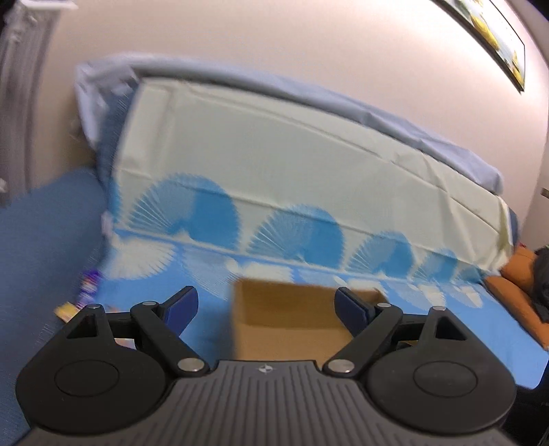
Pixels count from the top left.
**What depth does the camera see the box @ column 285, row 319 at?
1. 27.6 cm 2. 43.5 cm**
2

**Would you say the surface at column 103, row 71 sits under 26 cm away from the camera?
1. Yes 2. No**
2

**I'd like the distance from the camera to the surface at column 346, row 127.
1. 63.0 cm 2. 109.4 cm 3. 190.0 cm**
1

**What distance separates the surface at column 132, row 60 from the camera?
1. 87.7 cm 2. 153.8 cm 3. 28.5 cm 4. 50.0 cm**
4

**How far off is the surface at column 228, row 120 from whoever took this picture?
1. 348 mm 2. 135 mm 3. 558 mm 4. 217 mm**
3

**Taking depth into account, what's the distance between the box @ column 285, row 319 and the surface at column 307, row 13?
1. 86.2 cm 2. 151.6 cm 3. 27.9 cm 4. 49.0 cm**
1

